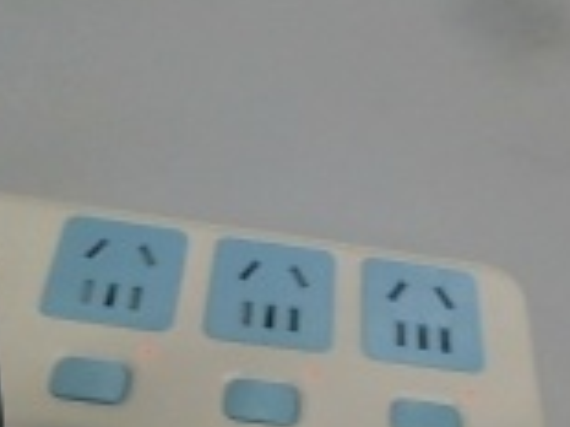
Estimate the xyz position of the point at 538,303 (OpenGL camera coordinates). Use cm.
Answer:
(8.8, -3.1, -27.1)

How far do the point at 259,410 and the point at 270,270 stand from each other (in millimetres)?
43

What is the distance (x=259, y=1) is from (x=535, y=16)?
0.135 m

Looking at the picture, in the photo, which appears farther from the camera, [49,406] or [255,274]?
[255,274]

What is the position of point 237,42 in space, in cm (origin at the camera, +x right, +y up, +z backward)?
(-2.0, 7.2, -33.8)

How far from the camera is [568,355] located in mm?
259

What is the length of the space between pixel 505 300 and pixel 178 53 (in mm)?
171

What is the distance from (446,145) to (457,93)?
0.033 meters

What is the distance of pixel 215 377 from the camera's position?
7.92 inches

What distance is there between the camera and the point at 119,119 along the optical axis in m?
0.299

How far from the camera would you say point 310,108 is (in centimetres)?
31.8

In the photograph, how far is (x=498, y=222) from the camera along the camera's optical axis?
11.52 inches

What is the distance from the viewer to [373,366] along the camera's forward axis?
210 mm

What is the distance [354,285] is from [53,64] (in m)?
0.160

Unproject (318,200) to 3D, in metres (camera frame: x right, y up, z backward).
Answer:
(0.012, 0.004, -0.287)

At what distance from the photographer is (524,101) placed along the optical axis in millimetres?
342

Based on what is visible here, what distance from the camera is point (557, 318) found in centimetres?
26.8

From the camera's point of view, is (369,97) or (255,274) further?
(369,97)

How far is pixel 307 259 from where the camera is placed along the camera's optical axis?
0.229 metres

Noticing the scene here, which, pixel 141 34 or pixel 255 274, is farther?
pixel 141 34

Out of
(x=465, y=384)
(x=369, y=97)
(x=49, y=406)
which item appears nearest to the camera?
(x=49, y=406)

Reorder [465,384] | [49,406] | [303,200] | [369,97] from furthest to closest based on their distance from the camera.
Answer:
[369,97] → [303,200] → [465,384] → [49,406]

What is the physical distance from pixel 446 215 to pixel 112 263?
0.130 m
